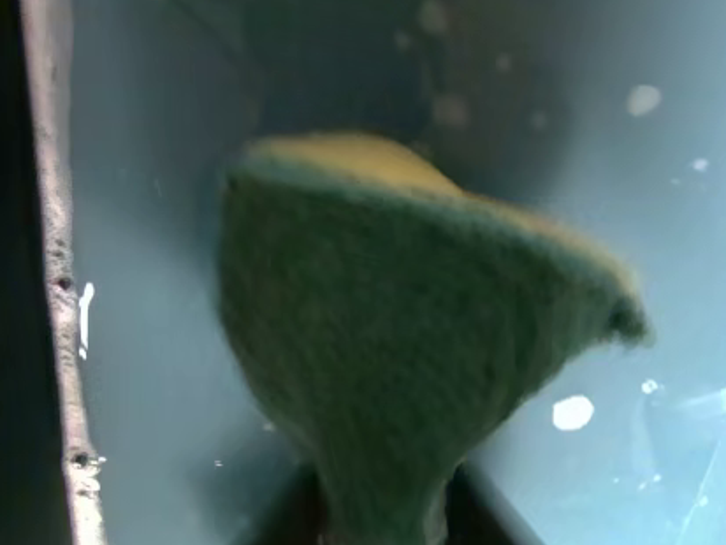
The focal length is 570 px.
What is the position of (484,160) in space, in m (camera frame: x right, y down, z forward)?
(0.022, -0.020, 0.104)

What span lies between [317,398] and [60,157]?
2.44 inches

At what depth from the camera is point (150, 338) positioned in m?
0.114

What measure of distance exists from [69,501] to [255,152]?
8.9cm

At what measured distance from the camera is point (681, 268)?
0.372ft

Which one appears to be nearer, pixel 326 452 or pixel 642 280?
pixel 326 452

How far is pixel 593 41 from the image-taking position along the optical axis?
97 mm

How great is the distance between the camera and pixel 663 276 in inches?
4.49

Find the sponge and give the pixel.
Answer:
[401, 324]

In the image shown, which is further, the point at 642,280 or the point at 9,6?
the point at 642,280

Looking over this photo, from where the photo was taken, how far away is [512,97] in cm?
10.0

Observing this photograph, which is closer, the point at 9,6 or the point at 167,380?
the point at 9,6

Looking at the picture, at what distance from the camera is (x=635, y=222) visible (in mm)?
110

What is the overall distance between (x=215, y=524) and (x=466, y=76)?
0.367 ft

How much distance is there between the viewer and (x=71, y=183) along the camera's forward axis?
0.102 meters

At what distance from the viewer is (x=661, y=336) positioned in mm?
119

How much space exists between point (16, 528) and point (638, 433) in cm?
13.2

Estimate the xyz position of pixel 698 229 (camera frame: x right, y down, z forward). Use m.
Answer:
(0.067, -0.009, 0.111)
